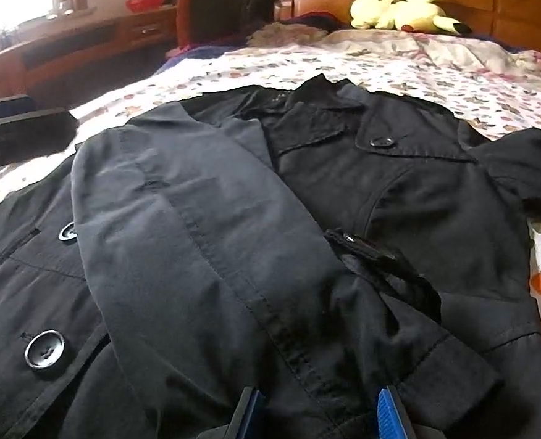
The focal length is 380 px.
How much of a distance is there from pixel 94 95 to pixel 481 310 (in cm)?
170.6

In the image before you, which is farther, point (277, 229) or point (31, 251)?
point (31, 251)

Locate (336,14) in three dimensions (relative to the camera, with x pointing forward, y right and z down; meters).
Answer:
(1.692, 0.282, -1.050)

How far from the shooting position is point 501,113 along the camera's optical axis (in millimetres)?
532

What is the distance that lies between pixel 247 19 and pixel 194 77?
1.08 m

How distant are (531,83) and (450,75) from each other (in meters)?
0.36

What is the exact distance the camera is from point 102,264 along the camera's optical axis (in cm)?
18.6

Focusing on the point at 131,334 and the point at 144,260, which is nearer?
the point at 131,334

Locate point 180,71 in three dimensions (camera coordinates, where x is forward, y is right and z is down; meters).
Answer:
(1.069, -0.278, -0.457)

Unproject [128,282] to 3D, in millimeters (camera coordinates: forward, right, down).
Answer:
(169, -67, 27)

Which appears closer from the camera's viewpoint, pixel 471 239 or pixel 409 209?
pixel 471 239

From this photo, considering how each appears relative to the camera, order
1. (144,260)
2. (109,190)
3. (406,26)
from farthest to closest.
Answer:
(406,26) > (109,190) > (144,260)

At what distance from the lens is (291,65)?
0.91m

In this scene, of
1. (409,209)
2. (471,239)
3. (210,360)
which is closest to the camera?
(210,360)

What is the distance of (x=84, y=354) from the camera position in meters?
0.15

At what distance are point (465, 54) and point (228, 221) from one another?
1.35m

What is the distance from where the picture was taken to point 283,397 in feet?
0.39

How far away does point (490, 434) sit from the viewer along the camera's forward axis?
9.0 cm

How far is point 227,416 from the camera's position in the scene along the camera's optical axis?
114 mm

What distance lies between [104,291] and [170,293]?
0.124 ft

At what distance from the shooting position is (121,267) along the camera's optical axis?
0.590 feet

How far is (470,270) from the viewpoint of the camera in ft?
0.65

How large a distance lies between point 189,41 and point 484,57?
108.0 centimetres
